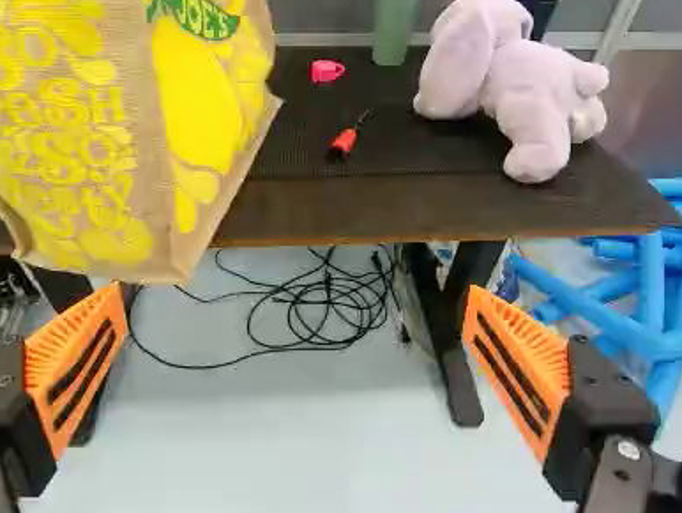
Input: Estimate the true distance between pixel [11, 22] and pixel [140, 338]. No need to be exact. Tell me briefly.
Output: The real-world distance between pixel [11, 22] and pixel [140, 338] is approximately 100 cm.
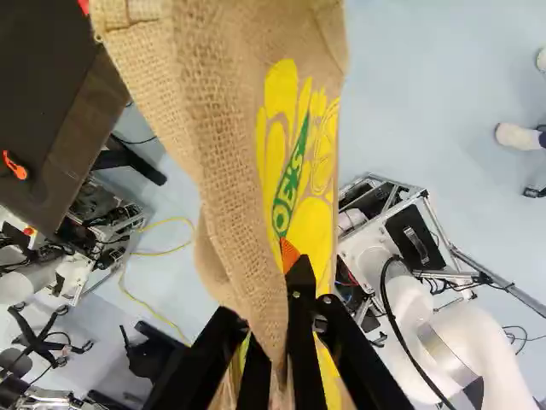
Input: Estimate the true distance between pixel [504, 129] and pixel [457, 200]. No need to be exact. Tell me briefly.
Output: The real-world distance between pixel [504, 129] and pixel [457, 200] is approximately 44 cm.
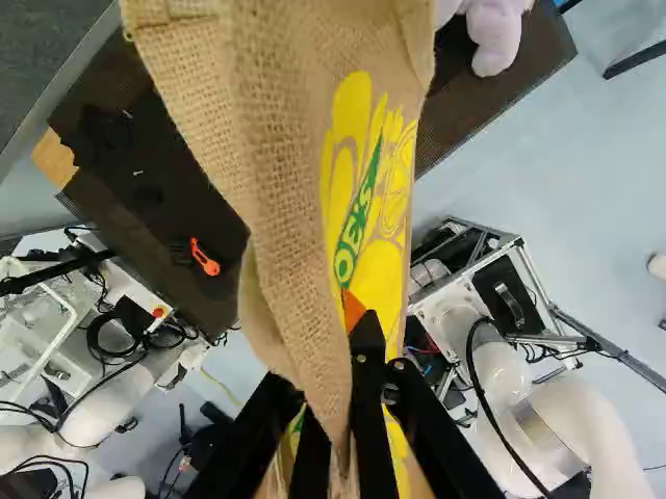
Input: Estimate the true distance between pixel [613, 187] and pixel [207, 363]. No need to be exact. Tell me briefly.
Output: The real-world distance between pixel [613, 187] and pixel [207, 363] is approximately 237 cm.
